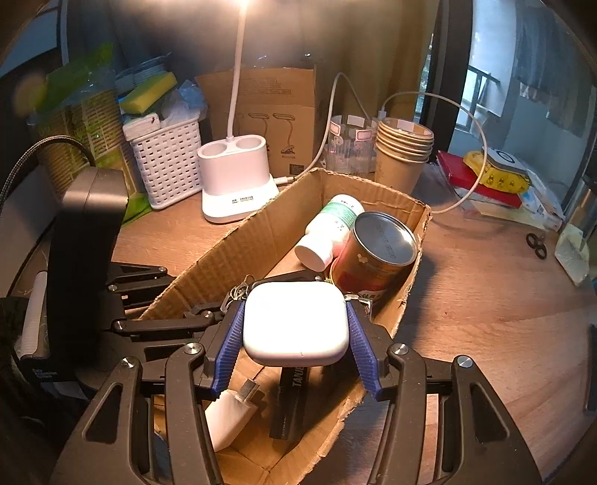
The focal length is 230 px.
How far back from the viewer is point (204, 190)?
0.302m

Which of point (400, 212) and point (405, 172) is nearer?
point (400, 212)

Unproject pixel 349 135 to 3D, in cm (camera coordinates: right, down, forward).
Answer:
(6.4, -12.9, 24.6)

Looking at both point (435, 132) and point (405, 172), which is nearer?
point (405, 172)

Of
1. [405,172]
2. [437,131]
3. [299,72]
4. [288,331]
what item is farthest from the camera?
[437,131]

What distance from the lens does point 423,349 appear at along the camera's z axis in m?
0.168

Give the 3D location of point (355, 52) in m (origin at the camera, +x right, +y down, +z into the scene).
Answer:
(0.100, -0.320, 0.275)

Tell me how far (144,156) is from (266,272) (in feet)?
0.710

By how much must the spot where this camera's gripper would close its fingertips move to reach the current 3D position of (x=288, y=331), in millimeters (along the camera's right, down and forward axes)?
(-4, 3, -30)

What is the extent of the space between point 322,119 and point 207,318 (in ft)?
0.921

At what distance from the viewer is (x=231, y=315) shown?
0.099m

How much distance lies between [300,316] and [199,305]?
0.088 metres

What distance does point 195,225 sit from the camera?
0.906 feet

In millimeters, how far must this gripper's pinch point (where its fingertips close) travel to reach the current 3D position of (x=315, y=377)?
74

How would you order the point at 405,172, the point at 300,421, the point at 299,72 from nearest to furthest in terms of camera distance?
the point at 300,421 < the point at 299,72 < the point at 405,172

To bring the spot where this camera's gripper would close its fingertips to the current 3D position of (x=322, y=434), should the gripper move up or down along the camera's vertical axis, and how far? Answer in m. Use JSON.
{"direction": "down", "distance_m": 0.063}

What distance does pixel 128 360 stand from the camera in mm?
61

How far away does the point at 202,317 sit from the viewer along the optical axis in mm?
141

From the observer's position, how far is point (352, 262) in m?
0.166

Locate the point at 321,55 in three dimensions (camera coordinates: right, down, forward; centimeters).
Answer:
(4.1, -29.7, 27.0)

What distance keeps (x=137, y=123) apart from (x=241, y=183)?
0.535 ft

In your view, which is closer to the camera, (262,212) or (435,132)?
(262,212)

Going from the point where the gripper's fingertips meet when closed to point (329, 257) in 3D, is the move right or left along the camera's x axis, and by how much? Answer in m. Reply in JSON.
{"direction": "right", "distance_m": 0.029}

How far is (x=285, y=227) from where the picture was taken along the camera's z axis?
0.223 meters

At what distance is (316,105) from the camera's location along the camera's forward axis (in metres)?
0.252

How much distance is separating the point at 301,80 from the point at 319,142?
0.103m

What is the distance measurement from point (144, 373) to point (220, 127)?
32.8 cm
